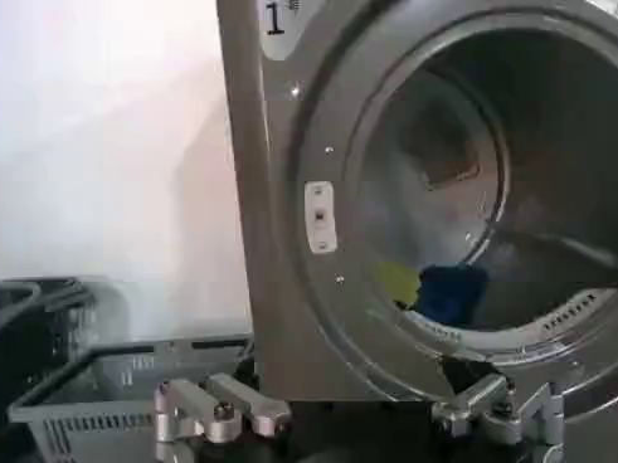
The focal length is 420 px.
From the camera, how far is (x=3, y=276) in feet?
1.583

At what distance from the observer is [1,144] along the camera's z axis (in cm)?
45.1

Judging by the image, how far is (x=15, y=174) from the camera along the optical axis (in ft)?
1.502

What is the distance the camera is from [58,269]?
1.581ft

